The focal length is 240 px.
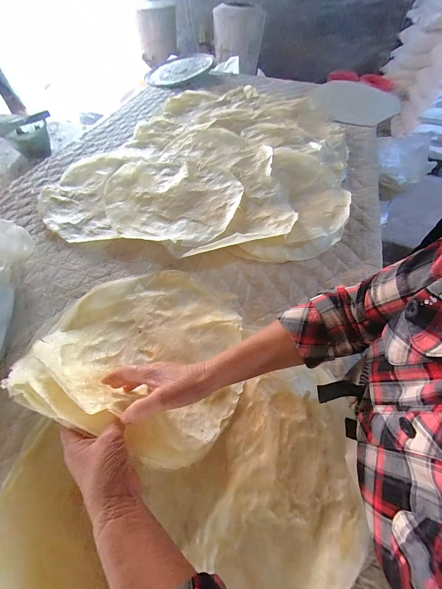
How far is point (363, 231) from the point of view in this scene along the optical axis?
624 mm

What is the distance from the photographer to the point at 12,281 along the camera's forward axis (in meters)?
0.53

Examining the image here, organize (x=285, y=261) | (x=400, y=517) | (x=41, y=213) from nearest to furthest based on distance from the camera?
1. (x=400, y=517)
2. (x=285, y=261)
3. (x=41, y=213)

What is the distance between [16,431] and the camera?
38.1 cm

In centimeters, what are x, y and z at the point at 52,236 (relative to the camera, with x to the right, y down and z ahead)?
(-42.0, -14.6, 58.9)

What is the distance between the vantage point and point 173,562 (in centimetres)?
21.9

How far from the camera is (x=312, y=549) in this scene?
302 mm

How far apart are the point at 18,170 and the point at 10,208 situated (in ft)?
1.05

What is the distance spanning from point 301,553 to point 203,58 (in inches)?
60.83

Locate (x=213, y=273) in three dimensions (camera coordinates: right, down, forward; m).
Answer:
(-0.017, -0.051, 0.559)

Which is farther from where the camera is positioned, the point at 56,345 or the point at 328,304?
the point at 56,345

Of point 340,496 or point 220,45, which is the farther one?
point 220,45

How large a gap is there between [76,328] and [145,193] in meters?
0.40

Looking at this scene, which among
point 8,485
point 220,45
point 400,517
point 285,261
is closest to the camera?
point 400,517

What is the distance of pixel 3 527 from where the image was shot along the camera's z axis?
30.0 cm

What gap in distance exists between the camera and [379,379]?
0.25m

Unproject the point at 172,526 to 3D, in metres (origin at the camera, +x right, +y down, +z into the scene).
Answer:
(-0.066, 0.316, 0.321)

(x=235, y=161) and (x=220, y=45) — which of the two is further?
(x=220, y=45)

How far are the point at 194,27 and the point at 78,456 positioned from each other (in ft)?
8.74

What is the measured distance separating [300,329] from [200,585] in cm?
26.0

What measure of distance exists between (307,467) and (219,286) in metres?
0.36

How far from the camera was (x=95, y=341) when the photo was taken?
1.443 feet

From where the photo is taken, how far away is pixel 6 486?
12.87 inches
